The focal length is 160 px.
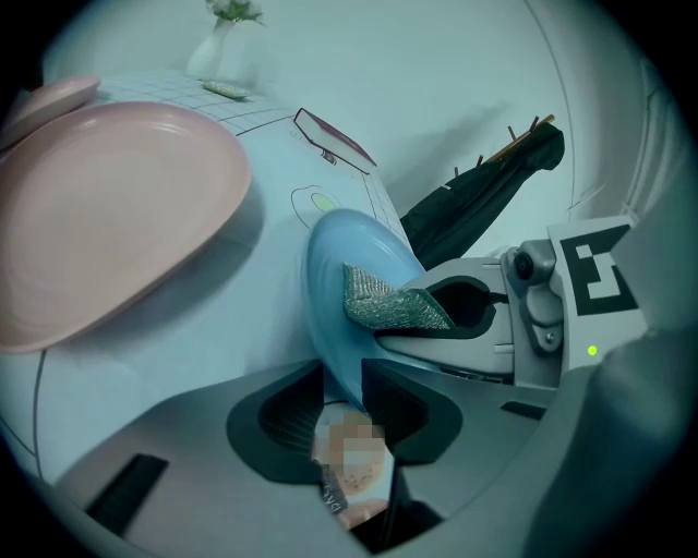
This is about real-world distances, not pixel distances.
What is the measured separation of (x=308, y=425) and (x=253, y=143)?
335 mm

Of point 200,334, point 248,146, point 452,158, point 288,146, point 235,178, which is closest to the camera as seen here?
point 200,334

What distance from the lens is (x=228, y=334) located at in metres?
0.08

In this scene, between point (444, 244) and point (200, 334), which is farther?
point (444, 244)

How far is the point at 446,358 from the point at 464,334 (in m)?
0.02

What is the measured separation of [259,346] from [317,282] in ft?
0.22

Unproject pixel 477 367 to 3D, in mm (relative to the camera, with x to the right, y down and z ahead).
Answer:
(79, 53, 75)

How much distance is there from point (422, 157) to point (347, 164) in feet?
1.76

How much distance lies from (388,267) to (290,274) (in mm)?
156

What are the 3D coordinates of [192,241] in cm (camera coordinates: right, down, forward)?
(-7.7, -1.9, 6.5)

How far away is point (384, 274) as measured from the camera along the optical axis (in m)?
0.22

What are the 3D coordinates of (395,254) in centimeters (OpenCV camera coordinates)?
(8.3, -4.1, 26.1)

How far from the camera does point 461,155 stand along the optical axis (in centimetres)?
64.5

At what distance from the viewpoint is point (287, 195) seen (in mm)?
178

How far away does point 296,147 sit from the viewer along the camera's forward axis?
0.27 m

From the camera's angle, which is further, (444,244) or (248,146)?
(444,244)

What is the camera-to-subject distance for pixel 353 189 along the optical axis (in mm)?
346

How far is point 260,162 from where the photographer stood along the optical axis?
176 mm

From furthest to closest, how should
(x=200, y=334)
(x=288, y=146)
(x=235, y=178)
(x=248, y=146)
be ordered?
(x=288, y=146), (x=248, y=146), (x=235, y=178), (x=200, y=334)

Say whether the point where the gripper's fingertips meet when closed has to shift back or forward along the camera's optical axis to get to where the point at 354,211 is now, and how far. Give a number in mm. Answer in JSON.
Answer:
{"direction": "forward", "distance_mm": 86}

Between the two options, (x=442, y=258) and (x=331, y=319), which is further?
(x=442, y=258)

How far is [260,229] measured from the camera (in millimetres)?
131

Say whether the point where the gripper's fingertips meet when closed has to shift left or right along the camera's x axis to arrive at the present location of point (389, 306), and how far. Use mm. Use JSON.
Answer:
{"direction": "right", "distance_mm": 22}

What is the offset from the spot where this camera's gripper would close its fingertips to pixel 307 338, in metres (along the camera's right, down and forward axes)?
(-0.035, -0.011, 0.003)

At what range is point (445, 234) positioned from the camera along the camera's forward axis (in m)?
0.63

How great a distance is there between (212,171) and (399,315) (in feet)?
0.64

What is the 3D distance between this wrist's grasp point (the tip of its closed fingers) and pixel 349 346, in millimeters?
18
